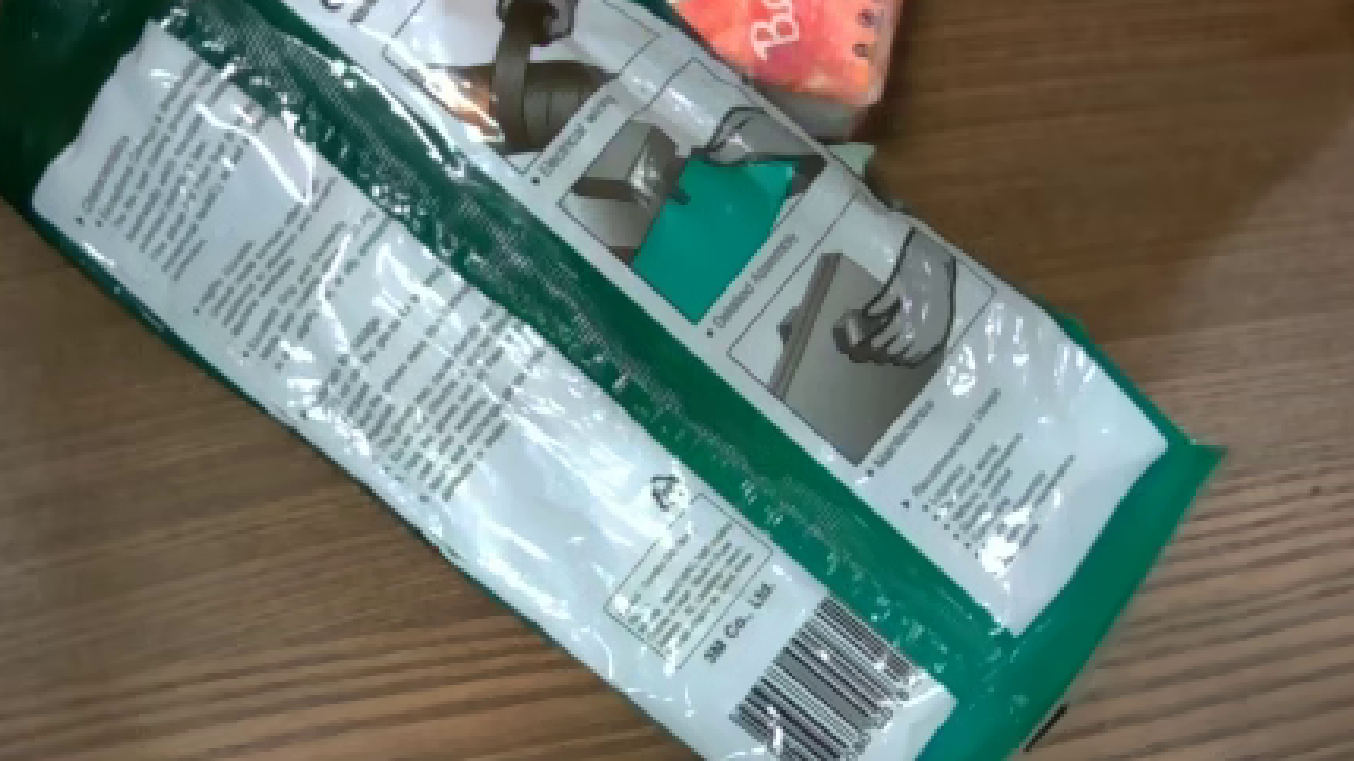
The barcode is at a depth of 23 cm.
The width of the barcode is 3 cm.
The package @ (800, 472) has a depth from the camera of 22 cm.
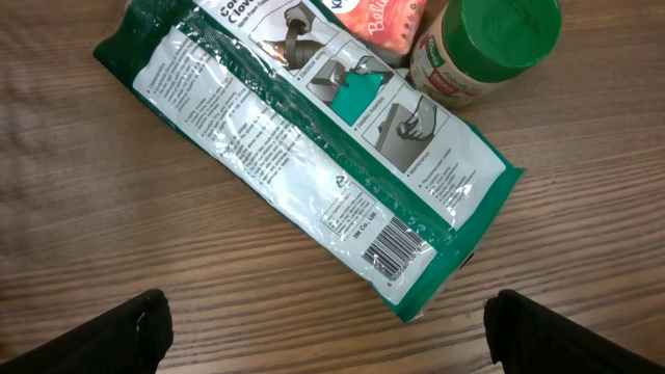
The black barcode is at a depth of 23 cm.
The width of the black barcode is 4 cm.
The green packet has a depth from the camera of 22 cm.
